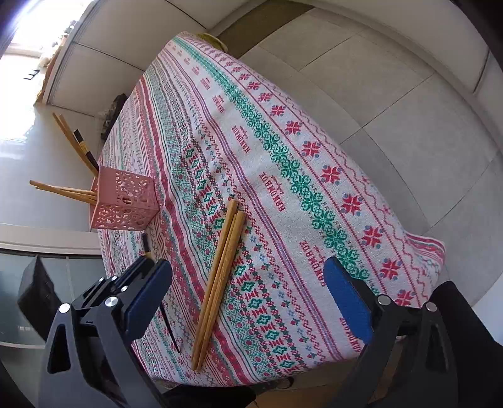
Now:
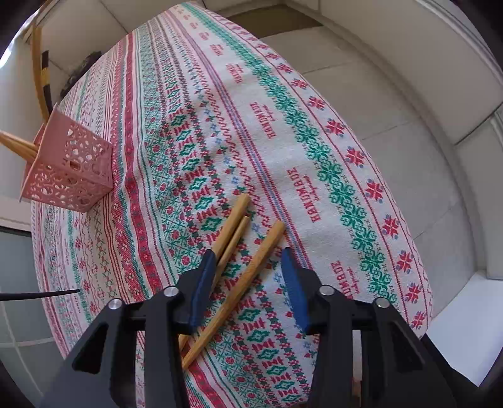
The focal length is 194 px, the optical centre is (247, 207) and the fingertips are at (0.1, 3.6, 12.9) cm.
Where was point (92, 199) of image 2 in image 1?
[145, 220]
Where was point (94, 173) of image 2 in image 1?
[142, 202]
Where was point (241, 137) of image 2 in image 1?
[228, 157]
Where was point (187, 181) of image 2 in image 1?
[201, 197]
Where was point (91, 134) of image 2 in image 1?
[134, 175]
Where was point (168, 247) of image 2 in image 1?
[196, 244]
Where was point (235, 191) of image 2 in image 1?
[228, 198]
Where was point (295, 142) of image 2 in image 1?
[263, 151]
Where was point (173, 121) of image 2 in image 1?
[186, 154]
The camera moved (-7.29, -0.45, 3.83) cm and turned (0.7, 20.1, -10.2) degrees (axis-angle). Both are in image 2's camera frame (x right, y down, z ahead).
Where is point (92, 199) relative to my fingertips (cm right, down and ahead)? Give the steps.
Same point in image 1: (145, 220)
Lens distortion: too large to triangulate
Depth by eye ≈ 16.6 cm
Right of the camera ≈ -17.5 cm
Down from the camera ≈ -1.0 cm
Offset = (right, down, depth) − fingertips = (-17.5, -1.0, 16.6) − (0.1, 3.6, 12.9) = (-17.6, -4.6, 3.7) cm
Between the fingers? no
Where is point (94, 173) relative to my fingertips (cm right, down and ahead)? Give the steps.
Same point in image 1: (142, 202)
Lens distortion: too large to triangulate
Depth by eye ≈ 14.8 cm
Right of the camera ≈ -15.5 cm
Down from the camera ≈ -3.5 cm
Offset = (right, down, depth) − fingertips = (-15.5, -3.5, 14.8) − (0.1, 3.6, 12.9) = (-15.6, -7.1, 1.9) cm
Between the fingers? no
